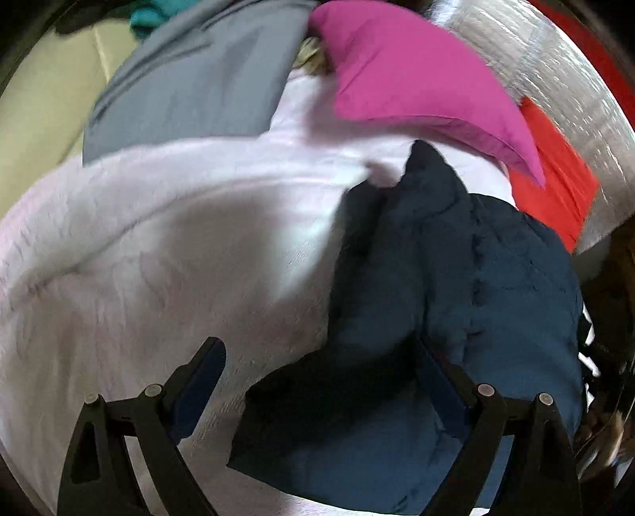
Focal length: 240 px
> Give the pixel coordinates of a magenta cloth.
x=404, y=71
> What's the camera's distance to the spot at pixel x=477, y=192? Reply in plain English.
In this image, the depth of the spot at pixel x=477, y=192 is roughly 0.293m.
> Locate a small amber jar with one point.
I don't see a small amber jar.
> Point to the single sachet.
This photo doesn't show any single sachet.
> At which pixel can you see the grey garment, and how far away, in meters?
x=198, y=79, 0.196m
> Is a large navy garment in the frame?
yes
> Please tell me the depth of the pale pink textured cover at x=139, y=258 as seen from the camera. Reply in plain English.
Looking through the camera, the pale pink textured cover at x=139, y=258 is about 0.146m away.
